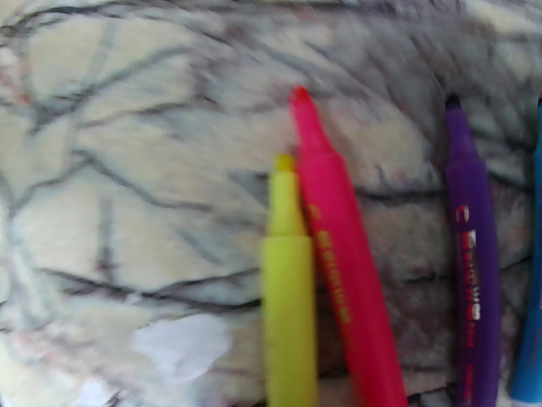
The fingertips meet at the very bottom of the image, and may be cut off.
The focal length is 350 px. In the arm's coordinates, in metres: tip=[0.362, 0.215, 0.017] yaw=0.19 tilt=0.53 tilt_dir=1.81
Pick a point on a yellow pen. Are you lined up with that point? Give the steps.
Yellow pen: at (288, 301)
Going straight down, the gripper lands at: (307, 399)
Gap right in the picture ≈ -0.005 m
Gap up in the picture ≈ 0.031 m
Picture right, in the arm's axes = (cos(yaw), sin(yaw)) = (cos(0.19), sin(0.19)) = (0.982, 0.189)
Picture up, in the arm's axes = (-sin(yaw), cos(yaw)) = (-0.189, 0.982)
Move = gap right · picture right + gap up · picture up = -0.005 · (0.982, 0.189) + 0.031 · (-0.189, 0.982) = (-0.011, 0.029) m
Target = tip + move = (0.362, 0.215) + (-0.011, 0.029) = (0.351, 0.244) m
Length of the move = √((-0.011)² + 0.029²) = 0.031 m
Lined up (within 0.02 m)? 0.031 ≥ 0.02, so no
